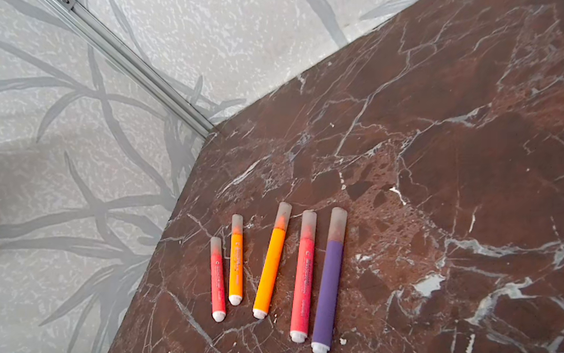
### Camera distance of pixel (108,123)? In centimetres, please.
Close to 73.0 cm.

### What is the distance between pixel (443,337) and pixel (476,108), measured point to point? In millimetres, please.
190 mm or so.

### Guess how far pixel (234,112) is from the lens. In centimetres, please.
It's about 81.9 cm away.

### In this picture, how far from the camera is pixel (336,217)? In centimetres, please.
35.3 cm or so.

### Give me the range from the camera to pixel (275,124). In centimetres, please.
Somewhere near 60.2 cm.

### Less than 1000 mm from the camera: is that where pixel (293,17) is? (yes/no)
yes

